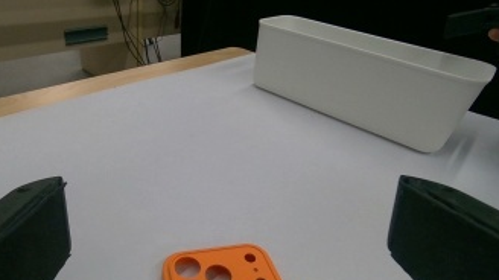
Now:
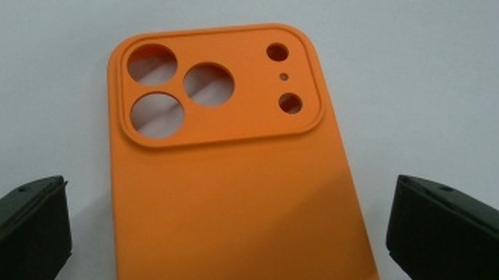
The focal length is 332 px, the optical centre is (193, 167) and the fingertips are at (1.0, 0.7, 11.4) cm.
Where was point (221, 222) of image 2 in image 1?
out of view
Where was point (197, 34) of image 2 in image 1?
[208, 250]
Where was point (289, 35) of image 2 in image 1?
[254, 249]
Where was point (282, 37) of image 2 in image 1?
[251, 250]
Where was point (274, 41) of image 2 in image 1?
[247, 252]
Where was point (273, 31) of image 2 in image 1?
[245, 247]
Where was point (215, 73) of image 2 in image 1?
[219, 270]
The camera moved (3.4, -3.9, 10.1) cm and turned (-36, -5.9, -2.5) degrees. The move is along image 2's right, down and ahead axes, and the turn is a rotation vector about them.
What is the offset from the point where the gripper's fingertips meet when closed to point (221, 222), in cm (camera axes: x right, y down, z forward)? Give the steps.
Same point in image 1: out of view, so can't triangulate
Depth by eye ≈ 10.0 cm
Right of the camera = (x - centre x) * depth / focal length = (221 - 193) * 10.0 / 332 = 0.8 cm
Down from the camera = (y - centre y) * depth / focal length = (222 - 167) * 10.0 / 332 = 1.7 cm
From the fingertips = (right, down, depth) - fingertips = (0.8, 1.7, 10.0) - (1.0, 0.7, 11.4) = (-0.2, 1.0, -1.4) cm
Is that point where the fingertips would close? yes
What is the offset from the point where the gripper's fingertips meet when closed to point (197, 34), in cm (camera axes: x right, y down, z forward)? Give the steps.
Same point in image 1: (208, 250)
Lens distortion: small
With the camera's turn undone = (208, 250) rotated by (36, 5.9, 2.5) degrees = (246, 34)
Disparity in x = 246 - 197 = 49 px
Pixels from centre = 246 - 193 = 53 px
Depth = (focal length * move right - pixels from centre * move ahead) / disparity = (332 * 3.4 - 53 * 10.1) / 49 = (1128.8 - 535.3) / 49 = 593.5 / 49 = 12.1 cm
Right of the camera = (x - centre x) * depth / focal length = (197 - 193) * 12.1 / 332 = 0.1 cm
Down from the camera = (y - centre y) * depth / focal length = (34 - 167) * 12.1 / 332 = -4.8 cm
From the fingertips = (right, down, depth) - fingertips = (0.1, -4.8, 12.1) - (1.0, 0.7, 11.4) = (-0.9, -5.5, 0.7) cm
Is that point where the fingertips would close? no
